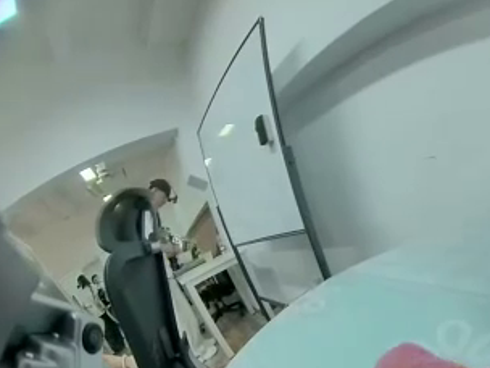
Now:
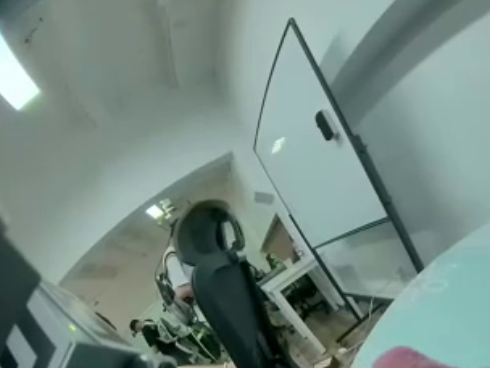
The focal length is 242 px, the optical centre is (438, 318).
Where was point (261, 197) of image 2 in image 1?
[195, 182]
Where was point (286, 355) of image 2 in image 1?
[185, 355]
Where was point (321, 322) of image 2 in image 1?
[234, 323]
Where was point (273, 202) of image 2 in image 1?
[205, 189]
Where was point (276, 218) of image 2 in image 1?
[206, 206]
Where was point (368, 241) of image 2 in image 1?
[290, 247]
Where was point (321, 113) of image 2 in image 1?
[261, 118]
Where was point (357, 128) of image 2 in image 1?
[291, 139]
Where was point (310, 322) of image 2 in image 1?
[222, 322]
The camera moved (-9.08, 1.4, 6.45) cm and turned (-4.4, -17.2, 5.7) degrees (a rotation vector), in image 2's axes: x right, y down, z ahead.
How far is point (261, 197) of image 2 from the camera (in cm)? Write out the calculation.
Same point in image 1: (195, 182)
Lens distortion: too large to triangulate
Depth by eye ≈ 205.9 cm
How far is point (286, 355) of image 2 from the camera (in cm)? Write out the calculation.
Same point in image 1: (185, 355)
Lens distortion: too large to triangulate
Depth by eye ≈ 76.4 cm
